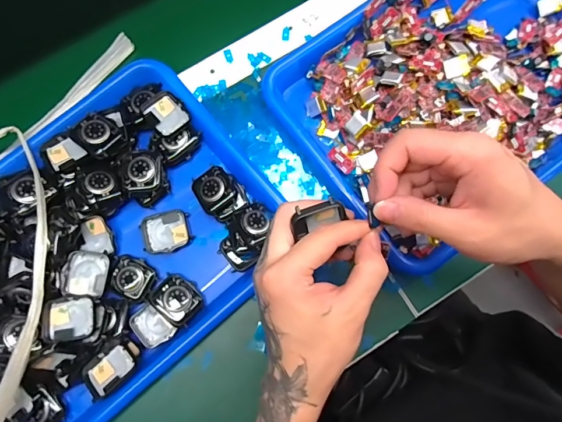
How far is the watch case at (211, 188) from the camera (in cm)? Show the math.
Edge pixels: (200, 204), (233, 178)
Actual span ≈ 4.1 cm
Span in pixels = sqrt((233 - 200)^2 + (204 - 178)^2) = 42 px
Focal length ≈ 390 px
Distance from the camera = focal length * actual span / span in pixels = 390 * 4.1 / 42 = 38.1 cm
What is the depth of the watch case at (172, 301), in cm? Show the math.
Edge pixels: (161, 281), (194, 315)
Actual span ≈ 4.3 cm
Span in pixels = sqrt((194 - 161)^2 + (315 - 281)^2) = 47 px
Distance from the camera = focal length * actual span / span in pixels = 390 * 4.3 / 47 = 35.7 cm
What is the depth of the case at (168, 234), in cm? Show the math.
Edge pixels: (143, 237), (188, 226)
Actual span ≈ 4.5 cm
Span in pixels = sqrt((188 - 143)^2 + (237 - 226)^2) = 46 px
Distance from the camera = focal length * actual span / span in pixels = 390 * 4.5 / 46 = 38.2 cm
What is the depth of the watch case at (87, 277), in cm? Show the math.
Edge pixels: (59, 274), (107, 274)
Actual span ≈ 4.5 cm
Span in pixels = 107 - 59 = 48 px
Distance from the camera = focal length * actual span / span in pixels = 390 * 4.5 / 48 = 36.6 cm
